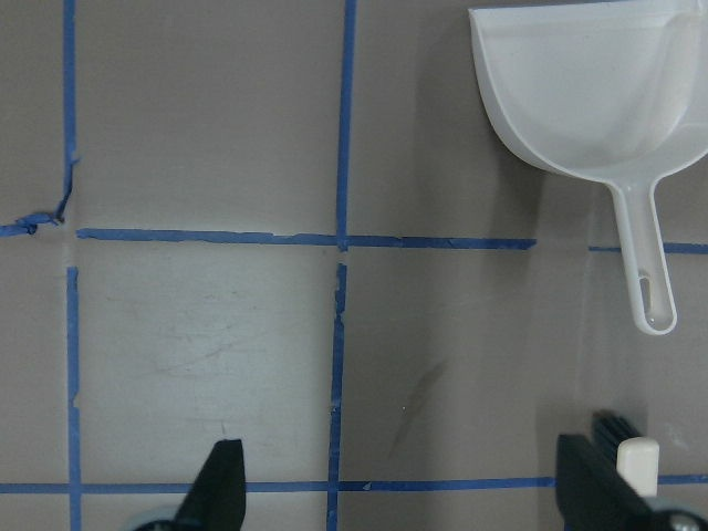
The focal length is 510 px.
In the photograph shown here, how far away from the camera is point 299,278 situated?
1.555ft

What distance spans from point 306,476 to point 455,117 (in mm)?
366

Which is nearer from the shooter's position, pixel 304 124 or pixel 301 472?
pixel 304 124

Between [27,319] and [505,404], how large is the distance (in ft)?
1.480

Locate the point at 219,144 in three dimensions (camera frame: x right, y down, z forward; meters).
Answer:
(-0.122, -0.110, 0.456)

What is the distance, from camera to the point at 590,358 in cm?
50.5

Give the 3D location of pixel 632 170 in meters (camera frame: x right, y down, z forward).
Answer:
(0.241, -0.085, 0.449)

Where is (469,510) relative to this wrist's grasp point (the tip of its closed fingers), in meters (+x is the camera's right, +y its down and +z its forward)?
(0.100, 0.185, 0.350)

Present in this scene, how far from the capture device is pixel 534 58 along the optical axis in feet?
1.530

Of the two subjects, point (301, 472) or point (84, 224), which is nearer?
point (84, 224)

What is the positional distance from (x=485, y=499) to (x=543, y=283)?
222 millimetres

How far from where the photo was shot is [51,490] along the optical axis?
1.563 ft

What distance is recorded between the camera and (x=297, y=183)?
465 millimetres

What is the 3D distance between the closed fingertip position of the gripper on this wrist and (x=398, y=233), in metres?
0.330

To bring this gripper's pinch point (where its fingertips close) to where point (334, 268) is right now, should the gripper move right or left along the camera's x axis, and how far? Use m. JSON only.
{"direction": "left", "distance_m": 0.033}

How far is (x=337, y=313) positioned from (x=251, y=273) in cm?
8.8

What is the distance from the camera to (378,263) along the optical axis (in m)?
0.479

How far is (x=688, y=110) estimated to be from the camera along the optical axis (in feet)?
1.541

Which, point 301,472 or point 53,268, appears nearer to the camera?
point 53,268

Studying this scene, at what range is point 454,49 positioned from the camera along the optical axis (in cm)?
46.4

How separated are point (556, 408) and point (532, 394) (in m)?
0.030

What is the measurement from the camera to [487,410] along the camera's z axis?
0.501 metres

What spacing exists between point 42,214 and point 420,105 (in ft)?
1.147

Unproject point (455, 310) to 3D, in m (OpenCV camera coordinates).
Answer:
(0.094, 0.041, 0.488)

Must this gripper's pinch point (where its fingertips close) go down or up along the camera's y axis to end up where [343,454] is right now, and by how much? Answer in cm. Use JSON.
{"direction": "down", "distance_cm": 12.3}
